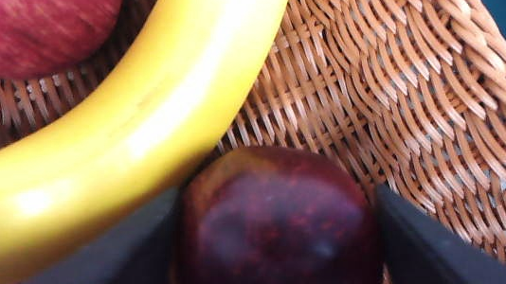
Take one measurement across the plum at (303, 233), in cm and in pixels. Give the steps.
True size: about 4.9 cm
Opposite edges: (179, 233), (378, 233)
Size in the image = 378 - 179 = 199 px
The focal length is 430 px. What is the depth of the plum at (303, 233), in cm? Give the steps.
Depth = focal length * true size / size in the image = 430 * 4.9 / 199 = 10.6 cm
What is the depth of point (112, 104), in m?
0.128
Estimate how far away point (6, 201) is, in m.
0.105
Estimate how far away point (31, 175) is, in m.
0.109
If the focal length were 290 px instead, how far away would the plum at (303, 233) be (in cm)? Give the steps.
Depth = focal length * true size / size in the image = 290 * 4.9 / 199 = 7.1 cm
